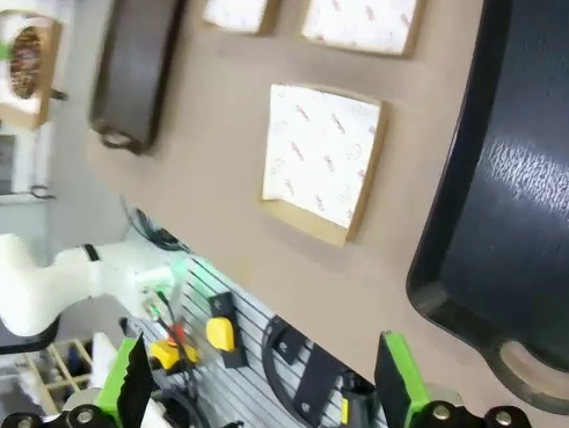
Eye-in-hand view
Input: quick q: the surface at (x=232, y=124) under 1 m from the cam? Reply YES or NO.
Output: YES
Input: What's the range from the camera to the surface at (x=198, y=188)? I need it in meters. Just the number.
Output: 0.601
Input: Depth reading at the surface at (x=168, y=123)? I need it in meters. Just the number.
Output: 0.650
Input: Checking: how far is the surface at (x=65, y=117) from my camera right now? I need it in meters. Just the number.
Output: 3.409
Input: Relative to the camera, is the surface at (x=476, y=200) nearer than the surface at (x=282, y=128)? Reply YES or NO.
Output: YES
